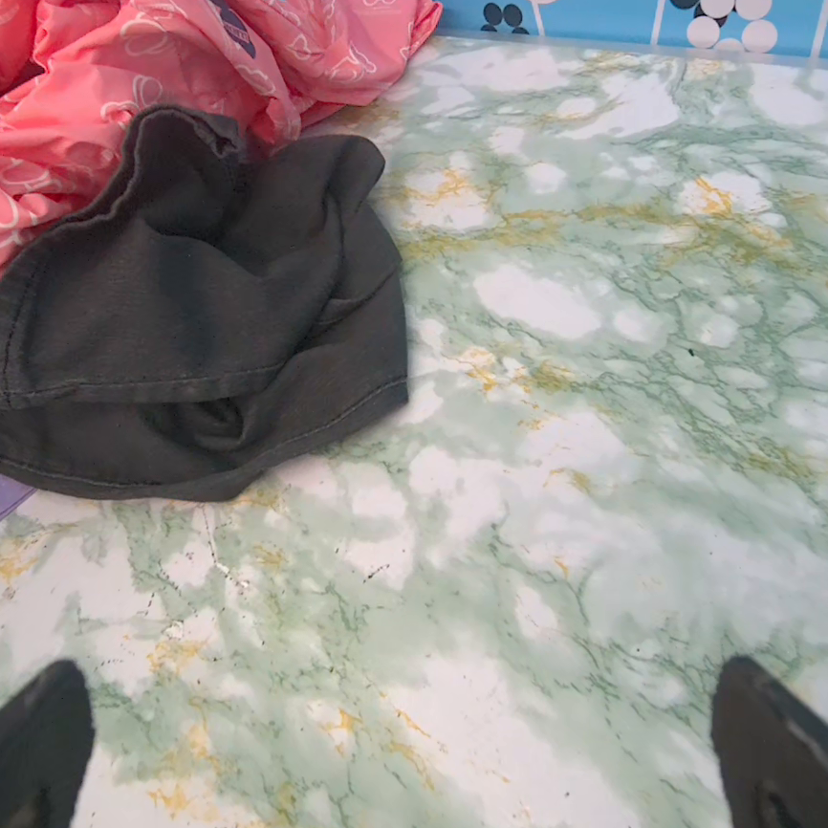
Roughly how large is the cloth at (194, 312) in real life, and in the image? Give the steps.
Actual span ≈ 22.1 cm
Edge pixels: (3, 282), (405, 346)
Apparent span = sqrt((405 - 3)^2 + (346 - 282)^2) = 407 px
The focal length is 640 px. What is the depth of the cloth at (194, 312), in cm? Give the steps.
Distance from the camera = focal length * actual span / apparent span = 640 * 22.1 / 407 = 34.8 cm
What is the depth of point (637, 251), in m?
0.40
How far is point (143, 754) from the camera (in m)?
0.30
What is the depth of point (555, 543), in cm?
30.8
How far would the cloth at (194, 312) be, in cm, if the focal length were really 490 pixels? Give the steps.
Distance from the camera = focal length * actual span / apparent span = 490 * 22.1 / 407 = 26.6 cm
